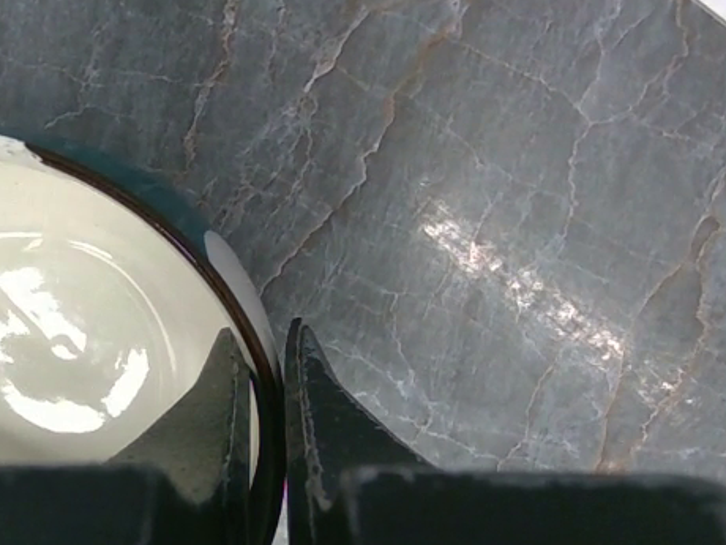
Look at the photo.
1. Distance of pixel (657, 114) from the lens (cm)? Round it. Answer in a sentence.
I'd estimate 17 centimetres.
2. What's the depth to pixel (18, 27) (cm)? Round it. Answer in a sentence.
The camera is 16 centimetres from pixel (18, 27).
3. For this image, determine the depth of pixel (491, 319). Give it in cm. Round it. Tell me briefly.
18 centimetres from the camera.
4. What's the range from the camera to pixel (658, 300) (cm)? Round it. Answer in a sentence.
It's roughly 18 centimetres from the lens.
